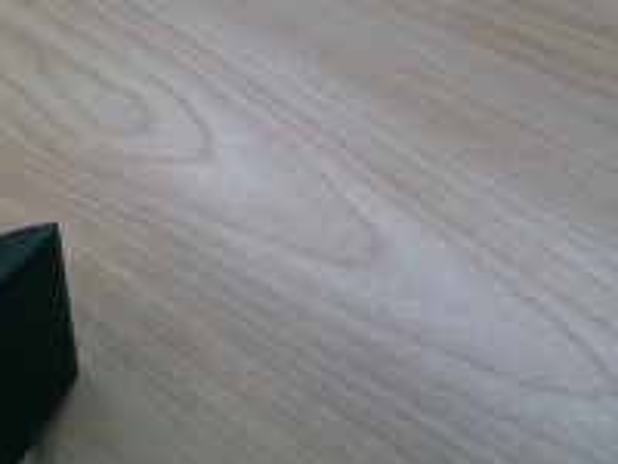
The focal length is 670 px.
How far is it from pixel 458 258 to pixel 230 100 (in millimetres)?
50

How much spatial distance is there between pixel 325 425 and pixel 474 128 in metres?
0.06

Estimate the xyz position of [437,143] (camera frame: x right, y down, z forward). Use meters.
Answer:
(0.022, -0.015, 0.112)

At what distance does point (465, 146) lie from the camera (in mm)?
112

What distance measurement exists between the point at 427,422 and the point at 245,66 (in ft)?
0.23

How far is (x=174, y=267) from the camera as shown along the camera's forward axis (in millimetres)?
101

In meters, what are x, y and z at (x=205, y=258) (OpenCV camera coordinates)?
(-0.015, 0.004, 0.102)

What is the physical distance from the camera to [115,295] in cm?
9.9

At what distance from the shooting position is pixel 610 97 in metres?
0.12

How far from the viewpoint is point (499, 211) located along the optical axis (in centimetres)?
10.4

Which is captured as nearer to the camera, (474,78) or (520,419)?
(520,419)

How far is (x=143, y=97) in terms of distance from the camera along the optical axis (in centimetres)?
12.1

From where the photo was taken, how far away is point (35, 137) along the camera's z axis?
0.382 ft

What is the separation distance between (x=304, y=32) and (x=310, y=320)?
59 millimetres

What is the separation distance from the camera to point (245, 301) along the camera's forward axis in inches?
3.84

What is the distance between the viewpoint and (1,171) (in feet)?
0.37

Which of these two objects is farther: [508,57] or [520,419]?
[508,57]

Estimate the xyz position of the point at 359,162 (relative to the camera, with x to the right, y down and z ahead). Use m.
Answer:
(0.009, -0.012, 0.111)

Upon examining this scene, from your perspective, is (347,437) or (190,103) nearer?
(347,437)

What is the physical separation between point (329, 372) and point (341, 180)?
32 mm
